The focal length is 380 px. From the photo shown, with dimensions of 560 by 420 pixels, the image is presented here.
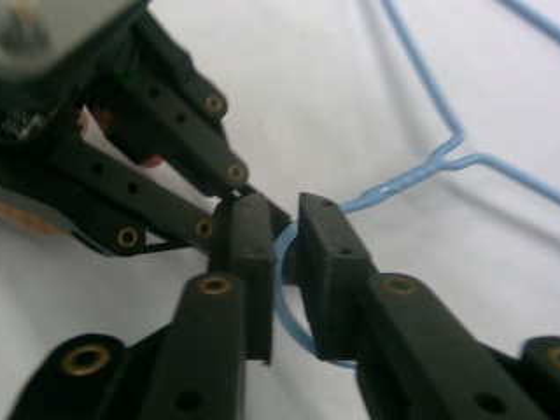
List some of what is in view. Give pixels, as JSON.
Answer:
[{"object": "curved hook", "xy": [287, 322]}]

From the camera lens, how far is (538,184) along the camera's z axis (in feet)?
0.55

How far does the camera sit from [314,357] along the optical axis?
142 mm

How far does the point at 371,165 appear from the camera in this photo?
0.571 feet

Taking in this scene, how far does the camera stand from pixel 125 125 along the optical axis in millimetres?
99

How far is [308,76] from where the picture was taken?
194mm

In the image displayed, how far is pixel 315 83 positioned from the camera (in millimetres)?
193

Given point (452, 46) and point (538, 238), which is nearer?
point (538, 238)

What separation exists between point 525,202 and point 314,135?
9.2 cm

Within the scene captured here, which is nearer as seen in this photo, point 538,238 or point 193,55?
point 538,238

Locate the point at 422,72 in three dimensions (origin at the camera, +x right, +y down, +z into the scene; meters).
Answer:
(0.070, -0.068, 0.194)

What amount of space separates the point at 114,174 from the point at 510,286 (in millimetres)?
147

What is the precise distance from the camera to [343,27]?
0.21m

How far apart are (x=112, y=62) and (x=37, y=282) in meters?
0.11

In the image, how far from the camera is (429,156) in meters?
0.17

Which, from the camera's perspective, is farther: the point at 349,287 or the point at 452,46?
the point at 452,46

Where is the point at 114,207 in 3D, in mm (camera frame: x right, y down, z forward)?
(-38, -1, 84)
